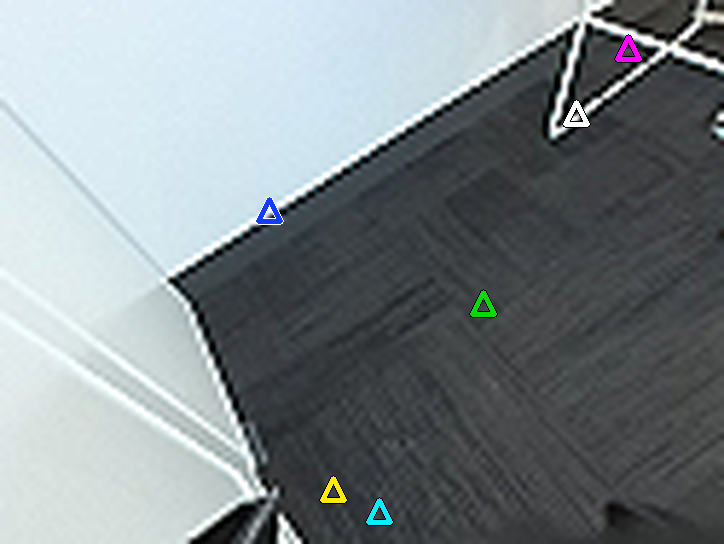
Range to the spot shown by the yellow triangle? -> The camera is separated from the spot shown by the yellow triangle by 96 centimeters.
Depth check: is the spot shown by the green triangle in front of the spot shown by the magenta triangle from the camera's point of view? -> yep
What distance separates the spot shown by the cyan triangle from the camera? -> The estimated depth of the spot shown by the cyan triangle from the camera is 91 centimeters.
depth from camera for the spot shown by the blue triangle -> The spot shown by the blue triangle has a depth from the camera of 135 centimeters.
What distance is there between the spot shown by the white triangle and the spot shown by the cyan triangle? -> The distance of the spot shown by the white triangle from the spot shown by the cyan triangle is about 115 centimeters.
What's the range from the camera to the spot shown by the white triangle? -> The image puts the spot shown by the white triangle at a depth of 141 centimeters.
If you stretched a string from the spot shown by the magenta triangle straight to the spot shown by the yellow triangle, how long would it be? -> The segment joining the spot shown by the magenta triangle and the spot shown by the yellow triangle has a length of 149 centimeters.
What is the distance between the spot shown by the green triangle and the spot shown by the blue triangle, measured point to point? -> The direct distance between the spot shown by the green triangle and the spot shown by the blue triangle works out to 61 centimeters.
